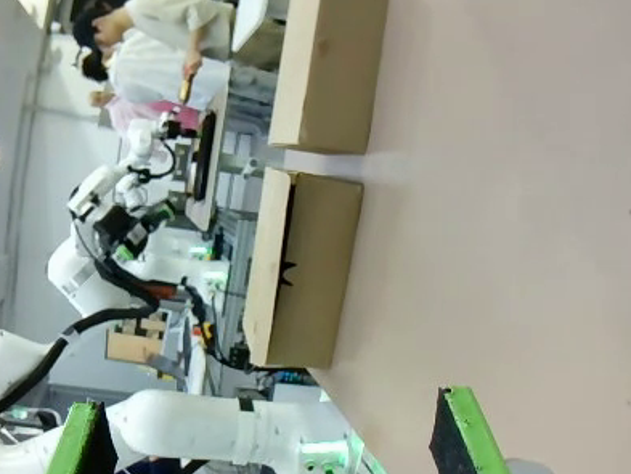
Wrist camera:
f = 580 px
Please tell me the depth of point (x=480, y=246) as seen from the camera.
0.458 metres
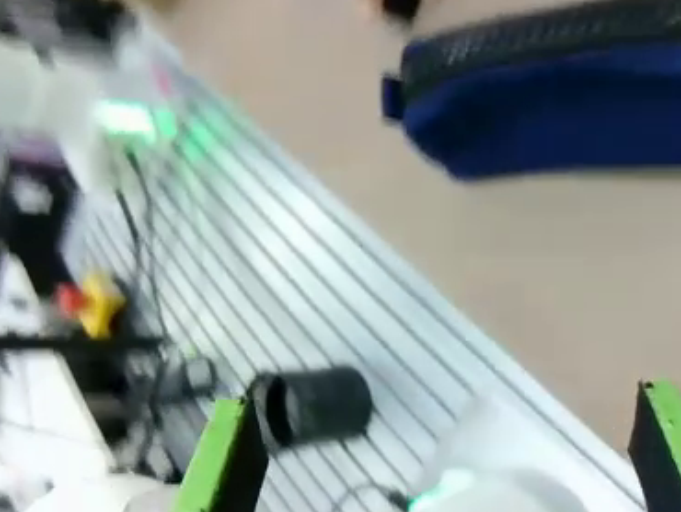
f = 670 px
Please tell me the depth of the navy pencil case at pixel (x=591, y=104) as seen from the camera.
0.309 metres
